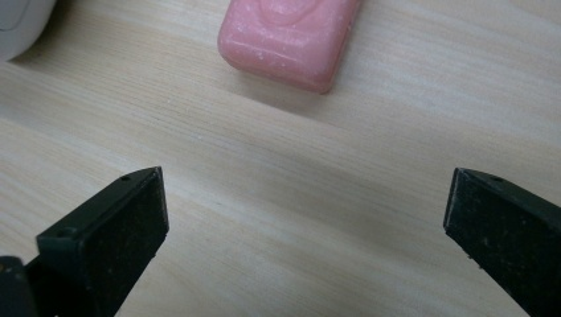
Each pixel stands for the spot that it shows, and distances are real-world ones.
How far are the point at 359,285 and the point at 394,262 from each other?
0.063ft

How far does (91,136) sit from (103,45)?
0.05 m

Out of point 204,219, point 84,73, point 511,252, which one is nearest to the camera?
point 511,252

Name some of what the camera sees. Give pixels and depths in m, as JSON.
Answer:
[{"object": "soap", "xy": [289, 40], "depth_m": 0.116}, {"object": "dish", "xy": [19, 27], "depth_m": 0.142}]

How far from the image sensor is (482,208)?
7.4 centimetres

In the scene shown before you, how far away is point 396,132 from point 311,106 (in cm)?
4.1

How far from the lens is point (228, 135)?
0.15m

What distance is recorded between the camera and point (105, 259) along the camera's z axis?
0.06m

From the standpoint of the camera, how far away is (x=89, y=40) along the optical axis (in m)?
0.17

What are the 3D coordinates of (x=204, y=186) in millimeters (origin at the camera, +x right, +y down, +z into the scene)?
(-39, 15, 147)

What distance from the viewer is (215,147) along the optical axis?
0.485 ft

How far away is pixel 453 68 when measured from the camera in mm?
129

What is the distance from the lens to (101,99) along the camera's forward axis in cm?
16.4

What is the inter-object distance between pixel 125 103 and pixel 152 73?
0.02m

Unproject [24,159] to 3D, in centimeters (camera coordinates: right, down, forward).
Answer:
(-15.3, 0.1, 17.1)

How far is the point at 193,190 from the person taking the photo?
0.15 m

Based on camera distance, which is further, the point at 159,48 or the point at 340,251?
the point at 159,48
